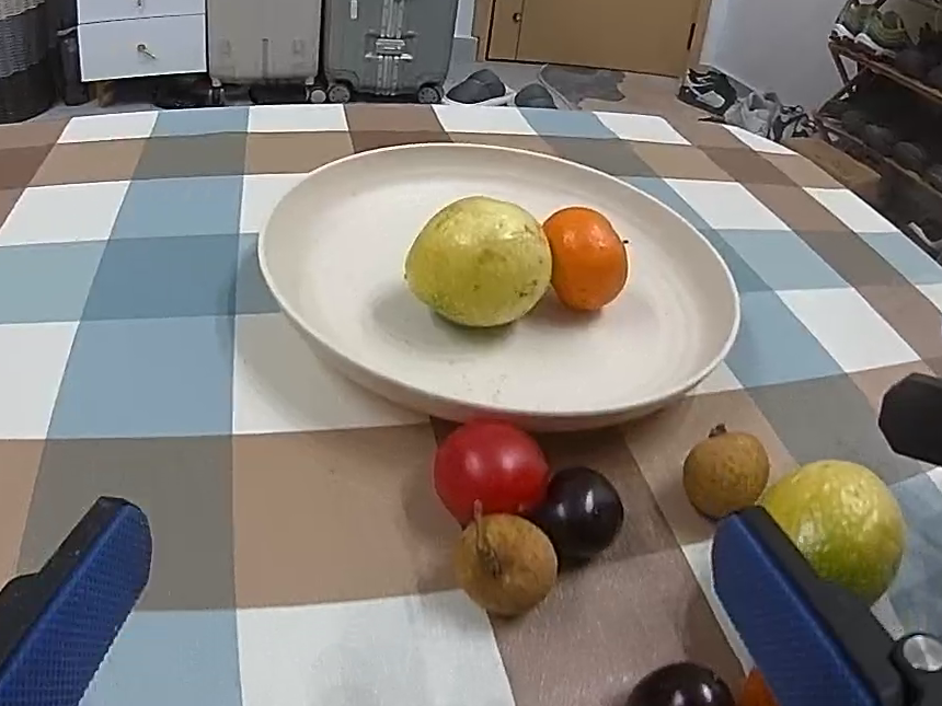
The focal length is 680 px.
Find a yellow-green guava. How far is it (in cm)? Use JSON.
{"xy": [473, 262], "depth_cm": 23.2}
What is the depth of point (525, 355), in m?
0.254
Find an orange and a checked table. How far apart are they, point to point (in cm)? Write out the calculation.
Orange: at (586, 257), depth ≈ 25.6 cm
Checked table: at (10, 322), depth ≈ 23.7 cm
Offset across the image ≈ 23.3 cm
Depth offset = 25.6 - 23.7 = 1.9 cm
Distance = √(offset across the image² + depth offset²) = √(23.3² + 1.9²) = 23.4 cm
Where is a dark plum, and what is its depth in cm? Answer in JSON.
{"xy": [582, 512], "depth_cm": 17.4}
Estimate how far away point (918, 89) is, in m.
1.267
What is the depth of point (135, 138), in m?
0.395
